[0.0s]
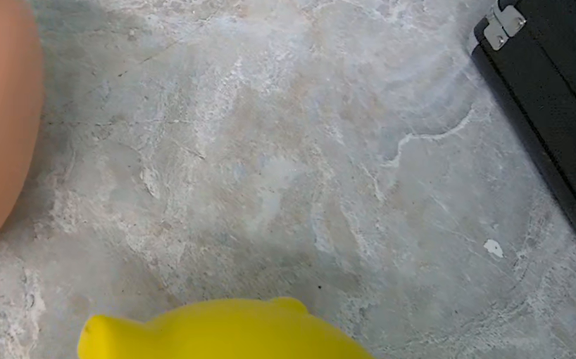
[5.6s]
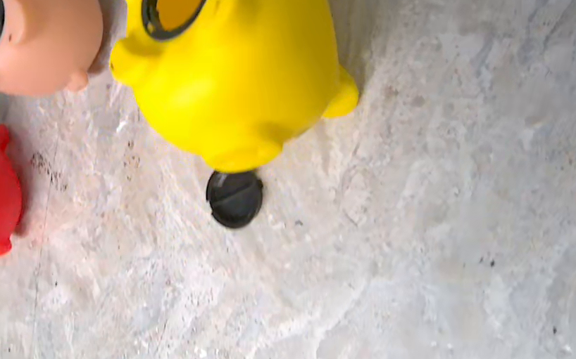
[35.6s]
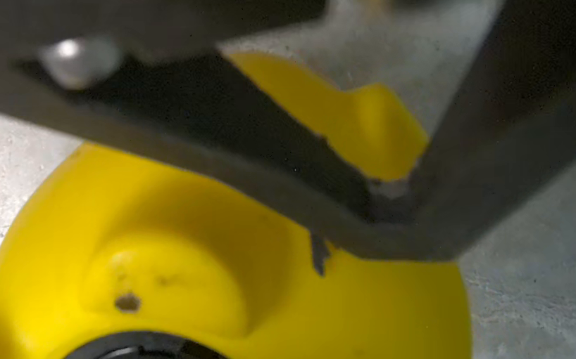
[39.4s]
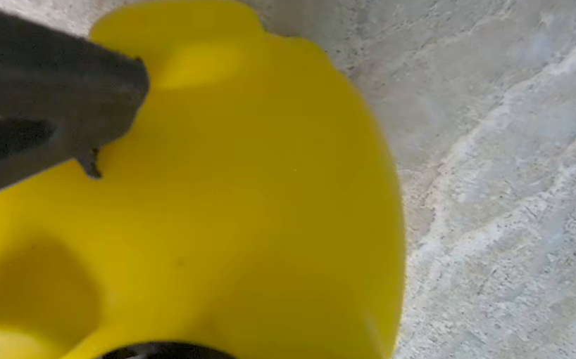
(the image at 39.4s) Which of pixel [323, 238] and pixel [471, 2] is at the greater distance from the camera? Pixel [471, 2]
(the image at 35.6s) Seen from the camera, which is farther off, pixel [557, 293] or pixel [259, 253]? Pixel [557, 293]
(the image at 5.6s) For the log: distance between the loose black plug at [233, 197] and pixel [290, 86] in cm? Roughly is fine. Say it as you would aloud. Ten centimetres
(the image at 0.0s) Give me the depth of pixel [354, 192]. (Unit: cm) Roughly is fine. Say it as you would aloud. Twenty-five centimetres
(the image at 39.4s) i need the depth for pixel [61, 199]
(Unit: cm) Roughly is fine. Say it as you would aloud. Nine centimetres
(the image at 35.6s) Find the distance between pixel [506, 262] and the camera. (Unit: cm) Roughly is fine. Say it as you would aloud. Twenty-one centimetres
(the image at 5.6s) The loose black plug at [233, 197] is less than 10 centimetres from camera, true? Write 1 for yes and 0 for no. 0
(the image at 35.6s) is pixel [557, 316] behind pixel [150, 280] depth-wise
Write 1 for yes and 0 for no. 1
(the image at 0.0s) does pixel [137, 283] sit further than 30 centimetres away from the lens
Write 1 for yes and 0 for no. 0
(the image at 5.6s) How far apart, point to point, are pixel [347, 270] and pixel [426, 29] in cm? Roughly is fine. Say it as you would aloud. Twelve centimetres
